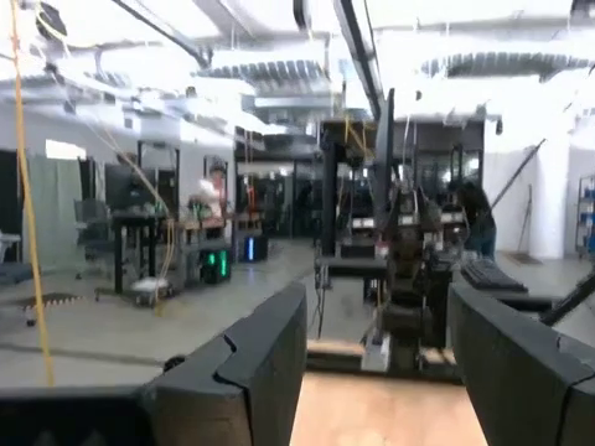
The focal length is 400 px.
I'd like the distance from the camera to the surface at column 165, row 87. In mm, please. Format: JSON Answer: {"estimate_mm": 5506}
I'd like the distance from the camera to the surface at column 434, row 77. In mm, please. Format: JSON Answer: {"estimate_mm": 4717}
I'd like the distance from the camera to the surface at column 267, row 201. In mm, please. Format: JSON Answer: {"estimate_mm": 5986}
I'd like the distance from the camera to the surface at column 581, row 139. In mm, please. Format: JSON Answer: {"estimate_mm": 5095}
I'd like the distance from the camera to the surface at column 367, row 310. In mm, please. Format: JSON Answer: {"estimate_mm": 4072}
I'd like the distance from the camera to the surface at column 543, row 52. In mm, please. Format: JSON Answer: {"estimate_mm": 4106}
